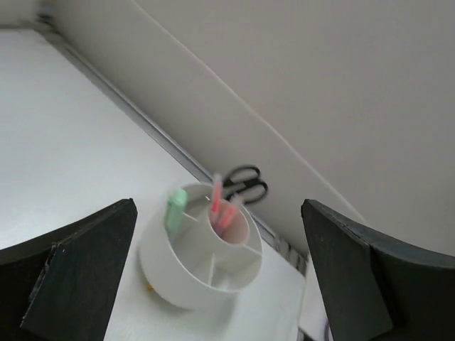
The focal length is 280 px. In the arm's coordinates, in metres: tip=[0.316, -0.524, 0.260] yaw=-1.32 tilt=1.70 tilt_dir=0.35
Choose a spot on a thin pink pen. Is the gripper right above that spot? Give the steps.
Thin pink pen: at (214, 212)
Where the gripper would land: (86, 334)
Offset right in the picture ~ 0.070 m
Offset up in the picture ~ 0.112 m
Picture right, in the arm's axes = (cos(yaw), sin(yaw)) = (cos(-1.32), sin(-1.32)) = (0.248, -0.969)
Picture up, in the arm's axes = (-sin(yaw), cos(yaw)) = (0.969, 0.248)
Move = offset right * picture right + offset up * picture up = 0.070 * (0.248, -0.969) + 0.112 * (0.969, 0.248) = (0.126, -0.040) m
New position = tip + move = (0.316, -0.524) + (0.126, -0.040) = (0.442, -0.564) m
Length of the move = sqrt(0.126**2 + (-0.040)**2) = 0.132 m
Lined up (within 0.02 m)? 0.132 >= 0.02, so no
